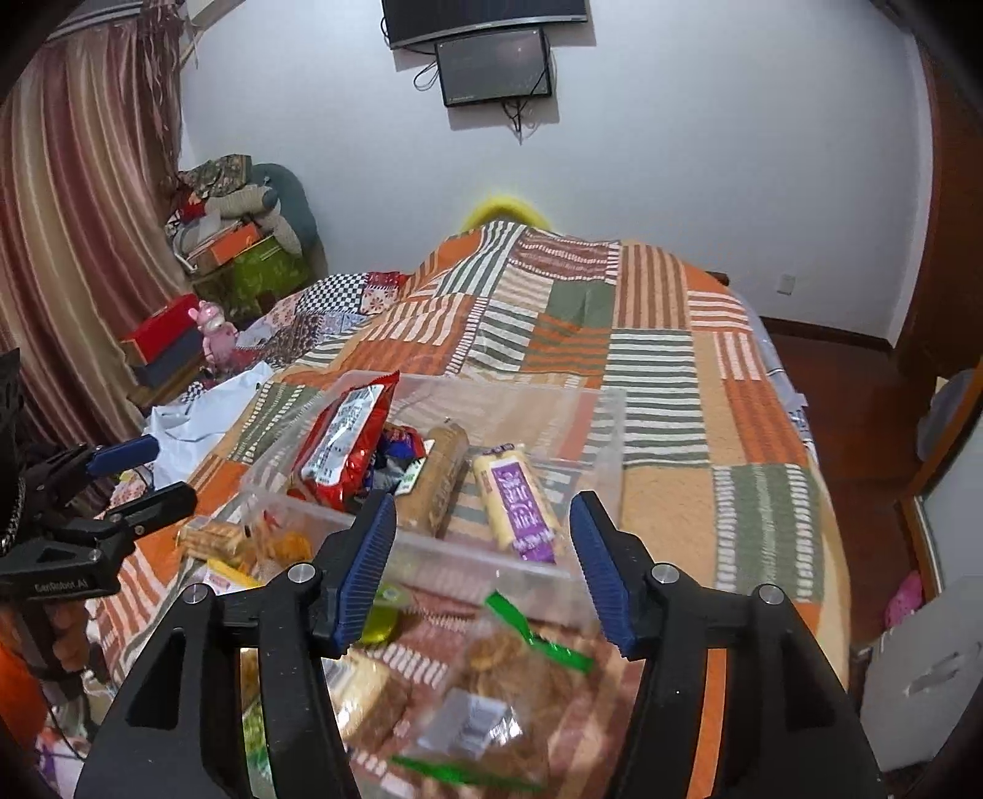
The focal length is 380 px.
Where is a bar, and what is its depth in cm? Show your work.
Location: (516, 498)
Edges: (488, 522), (545, 496)
Span in pixels = √((545 − 488)² + (522 − 496)²) = 63 px
Actual span ≈ 4.4 cm
Depth = focal length × actual span / span in pixels = 380 × 4.4 / 63 = 26.5 cm
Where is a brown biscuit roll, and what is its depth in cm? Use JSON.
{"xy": [443, 480], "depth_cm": 28.0}
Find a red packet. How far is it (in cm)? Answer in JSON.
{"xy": [344, 448], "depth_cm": 25.0}
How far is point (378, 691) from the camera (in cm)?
15.0
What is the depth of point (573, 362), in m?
0.503
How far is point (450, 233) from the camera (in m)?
1.477
